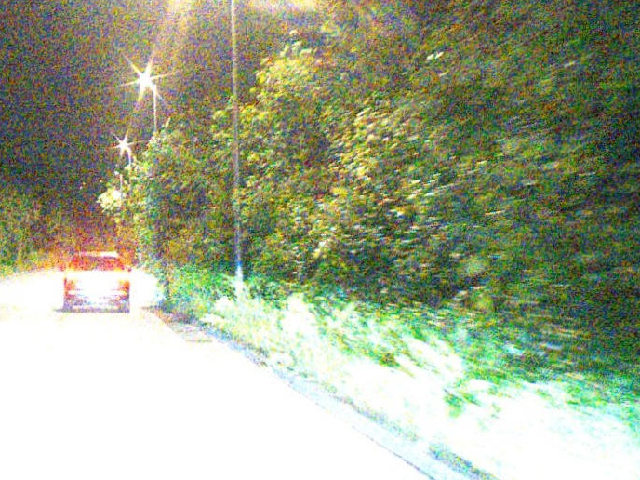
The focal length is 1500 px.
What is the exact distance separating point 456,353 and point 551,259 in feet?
13.2

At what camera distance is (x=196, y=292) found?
113ft

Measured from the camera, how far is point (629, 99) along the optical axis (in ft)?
34.0

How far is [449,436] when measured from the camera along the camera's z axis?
1124cm

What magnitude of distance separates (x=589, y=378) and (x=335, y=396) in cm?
643

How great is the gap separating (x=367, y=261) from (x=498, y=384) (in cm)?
973

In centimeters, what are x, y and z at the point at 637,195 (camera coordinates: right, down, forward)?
(204, -27, 1009)

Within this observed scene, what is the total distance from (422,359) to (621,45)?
133 inches

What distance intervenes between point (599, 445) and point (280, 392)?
9.63m

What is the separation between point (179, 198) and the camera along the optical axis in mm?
38781

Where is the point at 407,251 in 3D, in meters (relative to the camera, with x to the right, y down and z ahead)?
(1.07, 0.14, 18.93)

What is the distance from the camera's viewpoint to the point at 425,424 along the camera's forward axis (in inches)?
451

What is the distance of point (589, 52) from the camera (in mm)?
9357

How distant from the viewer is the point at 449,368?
38.5 feet

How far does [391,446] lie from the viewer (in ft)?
40.4

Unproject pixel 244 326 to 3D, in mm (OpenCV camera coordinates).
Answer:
(-1253, 1357, 24969)

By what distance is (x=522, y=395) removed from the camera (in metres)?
9.26

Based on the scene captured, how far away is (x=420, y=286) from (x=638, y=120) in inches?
238
